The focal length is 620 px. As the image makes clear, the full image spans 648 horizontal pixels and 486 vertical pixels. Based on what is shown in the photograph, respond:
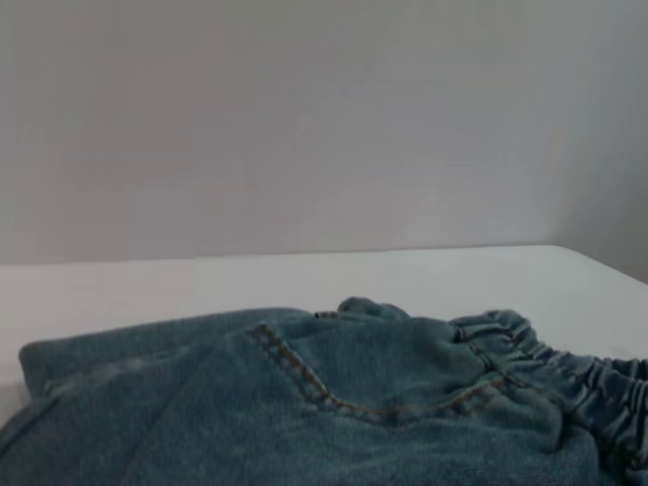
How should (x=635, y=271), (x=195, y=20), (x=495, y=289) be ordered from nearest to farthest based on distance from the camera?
(x=195, y=20) < (x=495, y=289) < (x=635, y=271)

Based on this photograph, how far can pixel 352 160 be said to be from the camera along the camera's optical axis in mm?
464

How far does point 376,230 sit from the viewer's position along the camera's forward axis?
52.0cm

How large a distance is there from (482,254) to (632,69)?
22.9 centimetres

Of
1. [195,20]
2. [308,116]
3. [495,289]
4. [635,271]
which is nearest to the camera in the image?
[195,20]

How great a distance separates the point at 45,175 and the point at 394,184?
0.884ft

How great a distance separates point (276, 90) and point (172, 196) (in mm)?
95

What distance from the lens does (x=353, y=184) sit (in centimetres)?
47.7

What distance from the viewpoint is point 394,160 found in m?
0.490

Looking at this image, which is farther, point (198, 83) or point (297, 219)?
point (297, 219)

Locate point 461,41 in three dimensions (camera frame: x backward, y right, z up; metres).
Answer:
(-0.470, 0.109, 0.155)

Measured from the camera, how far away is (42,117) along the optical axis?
32.1cm

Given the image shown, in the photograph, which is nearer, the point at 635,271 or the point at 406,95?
the point at 406,95

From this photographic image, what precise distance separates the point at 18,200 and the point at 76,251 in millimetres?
48

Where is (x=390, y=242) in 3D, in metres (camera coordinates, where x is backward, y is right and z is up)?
(-0.542, 0.065, 0.003)

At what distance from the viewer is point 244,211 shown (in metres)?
0.427

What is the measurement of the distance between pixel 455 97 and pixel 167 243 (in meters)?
0.257

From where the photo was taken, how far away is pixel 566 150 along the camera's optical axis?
611 mm

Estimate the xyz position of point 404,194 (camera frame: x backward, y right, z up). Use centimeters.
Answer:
(-51.8, 7.4, 4.3)

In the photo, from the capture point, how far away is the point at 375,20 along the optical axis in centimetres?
41.7

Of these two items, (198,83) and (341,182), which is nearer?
(198,83)

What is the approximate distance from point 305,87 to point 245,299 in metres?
0.147

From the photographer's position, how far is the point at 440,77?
47.7 cm
